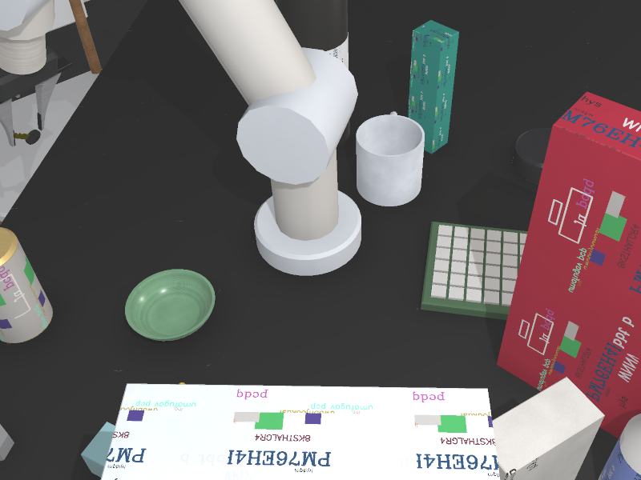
camera range to point [505, 94]:
106.4 centimetres
real distance the bowl seen at [170, 305] to point [388, 10]:
71.7 centimetres
the key seen at [29, 137] camera depth:
90.0 centimetres
3D distance between the box seen at [433, 81] and the mug seen at [389, 171]:
13.4 centimetres
estimated 3D distance, the key seen at [29, 137] to point [445, 280]:
54.7 centimetres
